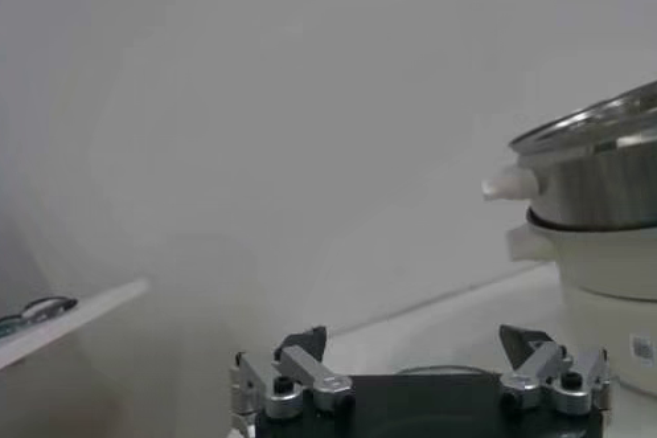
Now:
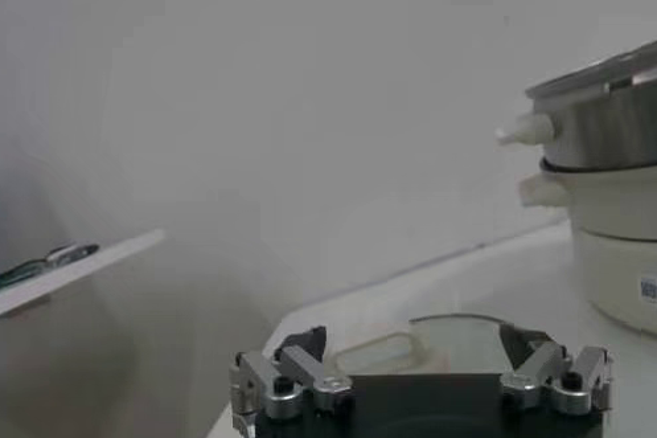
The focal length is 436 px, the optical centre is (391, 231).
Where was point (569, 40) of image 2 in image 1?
[551, 82]
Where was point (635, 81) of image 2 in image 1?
[619, 144]
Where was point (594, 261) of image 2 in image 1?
[585, 316]
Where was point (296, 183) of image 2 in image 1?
[283, 227]
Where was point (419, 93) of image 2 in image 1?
[405, 135]
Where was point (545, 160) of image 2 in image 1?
[531, 212]
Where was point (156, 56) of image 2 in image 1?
[140, 103]
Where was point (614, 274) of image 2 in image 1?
[606, 331]
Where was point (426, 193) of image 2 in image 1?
[414, 235]
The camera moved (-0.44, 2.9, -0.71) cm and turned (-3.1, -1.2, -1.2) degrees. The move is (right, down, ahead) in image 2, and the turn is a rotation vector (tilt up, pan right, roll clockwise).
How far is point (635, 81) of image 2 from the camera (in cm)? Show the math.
Match in image 1: (619, 144)
Lens distortion: small
With the camera's turn undone = (619, 144) rotated by (3.1, 1.2, 1.2) degrees = (636, 123)
Disparity in y = 123 − 81 = 42 px
Pixels from centre = 123 − 231 = -108 px
Depth = (focal length × move down − pixels from centre × move ahead) ÷ disparity = (436 × 2.9 − (-108) × (-0.71)) ÷ 42 = (1264.4 − 76.68) ÷ 42 = 1187.72 ÷ 42 = 28.3 cm
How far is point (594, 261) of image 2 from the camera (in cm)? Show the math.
Match in image 1: (585, 316)
Lens distortion: small
With the camera's turn undone = (585, 316) rotated by (3.1, 1.2, 1.2) degrees = (593, 297)
Disparity in y = 297 − 261 = 36 px
Pixels from centre = 297 − 231 = 66 px
Depth = (focal length × move down − pixels from centre × move ahead) ÷ disparity = (436 × 2.9 − 66 × (-0.71)) ÷ 36 = (1264.4 − (-46.86)) ÷ 36 = 1311.26 ÷ 36 = 36.4 cm
